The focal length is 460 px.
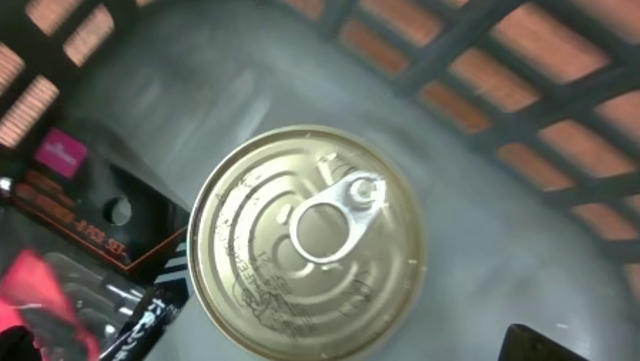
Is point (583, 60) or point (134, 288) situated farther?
point (134, 288)

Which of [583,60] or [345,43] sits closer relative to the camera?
[583,60]

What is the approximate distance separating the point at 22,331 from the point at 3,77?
8.1 centimetres

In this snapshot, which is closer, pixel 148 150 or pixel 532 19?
pixel 532 19

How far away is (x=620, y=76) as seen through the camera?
0.390 ft

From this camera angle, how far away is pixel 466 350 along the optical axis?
0.610 feet

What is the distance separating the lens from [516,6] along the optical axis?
0.388 feet

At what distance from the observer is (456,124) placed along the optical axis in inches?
6.82

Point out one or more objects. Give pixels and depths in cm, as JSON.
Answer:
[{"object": "red-black packet", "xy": [57, 303], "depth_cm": 15.1}, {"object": "pull-tab tin can", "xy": [304, 244], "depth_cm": 17.8}, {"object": "basket", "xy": [526, 216], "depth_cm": 18.9}]

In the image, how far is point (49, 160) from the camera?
15.8 centimetres

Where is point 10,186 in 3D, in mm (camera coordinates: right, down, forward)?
(-108, 2, 151)

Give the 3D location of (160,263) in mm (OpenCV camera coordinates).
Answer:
(-59, 30, 164)

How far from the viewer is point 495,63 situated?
0.452 ft

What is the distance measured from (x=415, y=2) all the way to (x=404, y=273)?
0.100 metres

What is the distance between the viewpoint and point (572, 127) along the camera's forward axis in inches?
5.62

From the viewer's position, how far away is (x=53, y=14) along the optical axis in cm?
12.9

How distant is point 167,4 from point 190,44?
0.056 feet

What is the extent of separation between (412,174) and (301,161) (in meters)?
0.045
